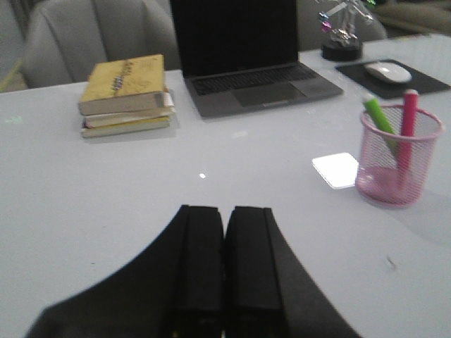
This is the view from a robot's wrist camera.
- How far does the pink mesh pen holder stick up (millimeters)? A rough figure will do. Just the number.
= 100
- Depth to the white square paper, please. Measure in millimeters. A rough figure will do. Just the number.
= 508
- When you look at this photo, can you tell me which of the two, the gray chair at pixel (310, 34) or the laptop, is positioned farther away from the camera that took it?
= gray chair
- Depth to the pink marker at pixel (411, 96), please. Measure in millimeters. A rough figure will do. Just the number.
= 428
